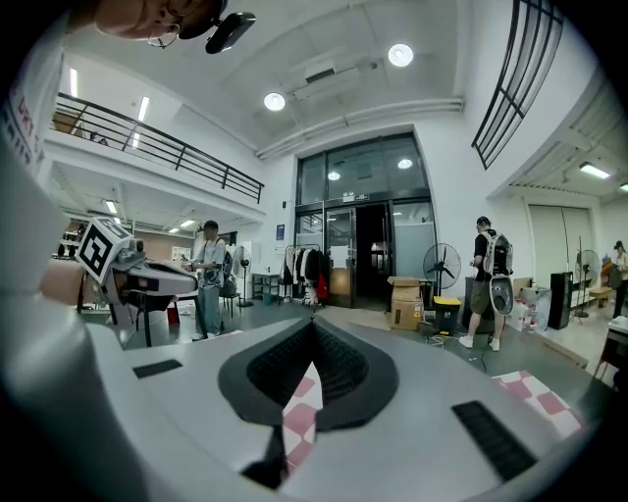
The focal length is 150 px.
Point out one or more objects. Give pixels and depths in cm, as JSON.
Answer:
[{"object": "standing fan", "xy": [443, 267], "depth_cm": 206.6}]

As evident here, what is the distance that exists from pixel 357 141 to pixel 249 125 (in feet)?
11.78

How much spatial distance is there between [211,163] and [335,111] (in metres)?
3.89

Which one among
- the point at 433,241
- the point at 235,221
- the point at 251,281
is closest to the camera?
the point at 433,241

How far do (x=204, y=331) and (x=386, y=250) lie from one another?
354.5cm

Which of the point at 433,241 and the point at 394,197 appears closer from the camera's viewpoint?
the point at 433,241

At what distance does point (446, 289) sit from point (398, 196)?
7.325 ft

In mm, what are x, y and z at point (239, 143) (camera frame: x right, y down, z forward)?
(-2452, -3412, 4038)

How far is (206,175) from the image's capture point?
315.4 centimetres

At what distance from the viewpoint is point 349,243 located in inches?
140.94

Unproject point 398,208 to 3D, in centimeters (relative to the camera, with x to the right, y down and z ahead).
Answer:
(198.6, -90.3, 316.4)

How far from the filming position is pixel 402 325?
2.08 metres

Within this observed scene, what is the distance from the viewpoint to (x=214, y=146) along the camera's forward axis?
10.714ft

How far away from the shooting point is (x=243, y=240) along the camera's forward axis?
5095 millimetres

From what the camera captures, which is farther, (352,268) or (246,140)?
(246,140)

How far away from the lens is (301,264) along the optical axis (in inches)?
136.85

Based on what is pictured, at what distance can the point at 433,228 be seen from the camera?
273.4cm

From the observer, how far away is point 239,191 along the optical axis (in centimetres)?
407.6
